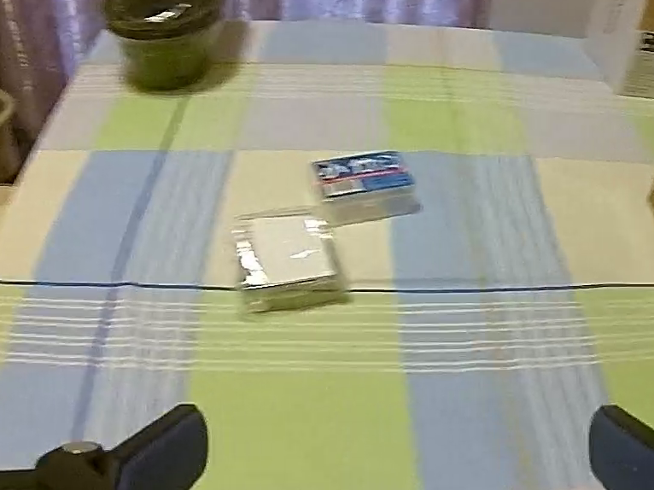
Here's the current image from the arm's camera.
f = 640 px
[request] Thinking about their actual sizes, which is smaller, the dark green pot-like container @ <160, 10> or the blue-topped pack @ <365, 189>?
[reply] The blue-topped pack.
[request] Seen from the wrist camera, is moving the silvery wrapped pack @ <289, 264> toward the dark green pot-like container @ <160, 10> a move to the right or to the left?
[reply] Left.
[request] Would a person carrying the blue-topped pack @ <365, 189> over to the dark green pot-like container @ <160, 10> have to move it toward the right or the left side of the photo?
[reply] Left.
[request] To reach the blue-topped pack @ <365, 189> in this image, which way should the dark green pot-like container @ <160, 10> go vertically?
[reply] Down.
